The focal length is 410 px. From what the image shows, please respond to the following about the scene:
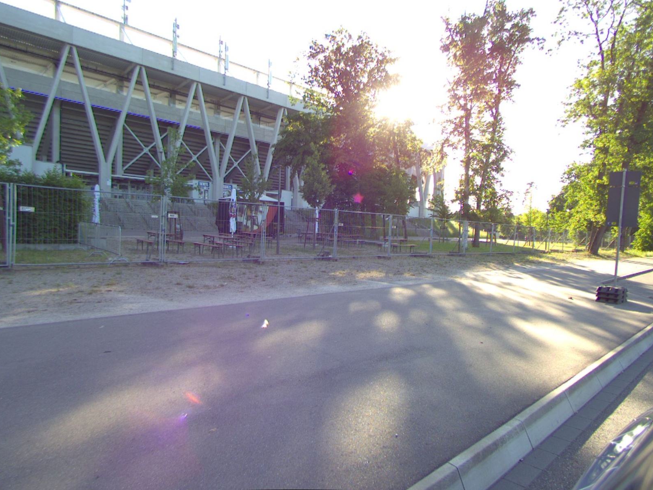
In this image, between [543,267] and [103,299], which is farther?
[543,267]

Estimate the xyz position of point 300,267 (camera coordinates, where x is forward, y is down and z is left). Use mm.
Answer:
(12820, 681, 854)

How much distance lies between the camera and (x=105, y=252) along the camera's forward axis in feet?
45.6

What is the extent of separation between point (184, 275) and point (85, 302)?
356 cm

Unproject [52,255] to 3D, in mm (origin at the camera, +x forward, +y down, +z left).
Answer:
(12366, 314, 8768)

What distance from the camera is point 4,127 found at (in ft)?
36.2

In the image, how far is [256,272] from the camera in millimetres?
11191

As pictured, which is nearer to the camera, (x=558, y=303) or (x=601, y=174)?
(x=558, y=303)

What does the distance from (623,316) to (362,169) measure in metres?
27.2

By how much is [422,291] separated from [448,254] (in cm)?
1423

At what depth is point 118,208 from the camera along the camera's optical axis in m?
44.1

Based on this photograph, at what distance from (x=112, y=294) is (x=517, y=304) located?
25.2 ft

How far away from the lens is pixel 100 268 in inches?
396

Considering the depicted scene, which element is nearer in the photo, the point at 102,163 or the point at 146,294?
the point at 146,294

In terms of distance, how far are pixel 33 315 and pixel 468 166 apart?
31446 millimetres

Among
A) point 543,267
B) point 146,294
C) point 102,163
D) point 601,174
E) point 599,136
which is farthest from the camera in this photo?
point 102,163

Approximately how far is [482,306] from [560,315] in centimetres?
124

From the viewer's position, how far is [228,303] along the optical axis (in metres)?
6.85

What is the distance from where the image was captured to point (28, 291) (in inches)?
261

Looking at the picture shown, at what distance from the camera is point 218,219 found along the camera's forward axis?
31106 mm

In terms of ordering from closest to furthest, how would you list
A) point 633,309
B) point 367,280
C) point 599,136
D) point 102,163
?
1. point 633,309
2. point 367,280
3. point 599,136
4. point 102,163

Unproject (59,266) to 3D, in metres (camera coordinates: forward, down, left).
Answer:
(10.12, 0.54, 6.97)

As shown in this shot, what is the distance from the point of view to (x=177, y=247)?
1873 centimetres
